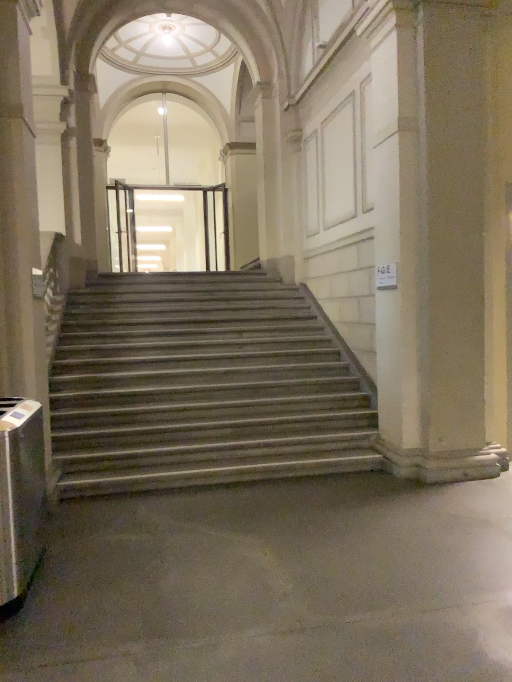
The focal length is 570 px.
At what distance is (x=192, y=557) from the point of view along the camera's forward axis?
3570 millimetres

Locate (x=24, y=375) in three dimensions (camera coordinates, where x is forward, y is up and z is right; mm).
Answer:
(4523, -292, -1856)

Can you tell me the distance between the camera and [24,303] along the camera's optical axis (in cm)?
447

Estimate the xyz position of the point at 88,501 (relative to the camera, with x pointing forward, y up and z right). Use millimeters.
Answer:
(4645, -1325, -1383)

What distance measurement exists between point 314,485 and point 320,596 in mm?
1868

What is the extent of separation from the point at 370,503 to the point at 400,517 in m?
0.33

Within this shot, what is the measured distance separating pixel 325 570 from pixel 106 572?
1304 millimetres

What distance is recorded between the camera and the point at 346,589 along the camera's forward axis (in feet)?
10.3

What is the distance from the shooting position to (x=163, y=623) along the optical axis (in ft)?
9.35

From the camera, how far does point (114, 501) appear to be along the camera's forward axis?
4.63 m

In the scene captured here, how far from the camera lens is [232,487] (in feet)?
16.0

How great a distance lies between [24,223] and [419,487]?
3.86 metres

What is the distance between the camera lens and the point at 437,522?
157 inches

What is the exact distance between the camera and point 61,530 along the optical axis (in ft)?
13.3

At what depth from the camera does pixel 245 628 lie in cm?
279

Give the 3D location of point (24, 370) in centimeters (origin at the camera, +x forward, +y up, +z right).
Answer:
(452, -25, -185)

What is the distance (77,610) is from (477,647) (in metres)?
1.99
